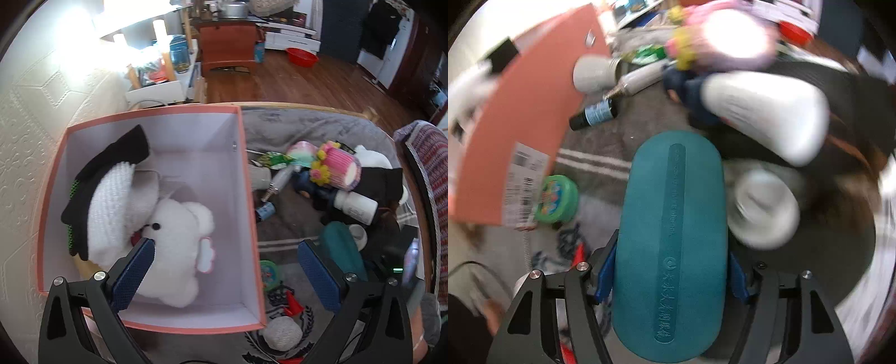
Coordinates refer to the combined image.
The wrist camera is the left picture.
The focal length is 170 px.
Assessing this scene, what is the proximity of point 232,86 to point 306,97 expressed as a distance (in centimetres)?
57.9

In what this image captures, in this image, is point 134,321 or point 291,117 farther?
point 291,117

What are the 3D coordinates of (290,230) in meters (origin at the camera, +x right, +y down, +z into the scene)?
(0.122, 0.077, 0.295)

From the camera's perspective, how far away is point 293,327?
0.630 feet

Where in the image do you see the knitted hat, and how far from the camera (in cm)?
[109,207], 16.0 cm

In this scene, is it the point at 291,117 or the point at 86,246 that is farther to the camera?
the point at 291,117

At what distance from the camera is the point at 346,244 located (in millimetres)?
233

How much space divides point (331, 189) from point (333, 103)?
126.7 centimetres

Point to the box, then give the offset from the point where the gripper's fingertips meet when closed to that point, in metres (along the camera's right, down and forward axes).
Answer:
(249,196), offset (0.030, -0.026, 0.070)

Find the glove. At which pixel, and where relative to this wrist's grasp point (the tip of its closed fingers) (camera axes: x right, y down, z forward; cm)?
[84, 198], offset (-16.8, -2.3, 2.7)

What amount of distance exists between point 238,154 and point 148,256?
0.19 m

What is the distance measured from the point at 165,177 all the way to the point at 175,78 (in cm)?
36.1

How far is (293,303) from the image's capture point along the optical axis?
0.777 ft

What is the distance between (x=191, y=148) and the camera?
0.34m

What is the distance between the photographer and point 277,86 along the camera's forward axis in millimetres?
1138

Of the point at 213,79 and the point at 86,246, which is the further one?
the point at 213,79

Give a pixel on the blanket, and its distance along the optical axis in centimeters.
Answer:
(294, 132), 38.7 centimeters

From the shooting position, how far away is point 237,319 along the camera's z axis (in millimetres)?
165

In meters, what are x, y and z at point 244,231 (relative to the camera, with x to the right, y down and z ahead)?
(0.026, 0.054, 0.213)

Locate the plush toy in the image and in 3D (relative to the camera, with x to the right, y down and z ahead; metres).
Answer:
(179,246), at (-0.055, 0.072, 0.202)

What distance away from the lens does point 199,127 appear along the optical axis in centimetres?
28.8

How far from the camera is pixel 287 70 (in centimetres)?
129.6
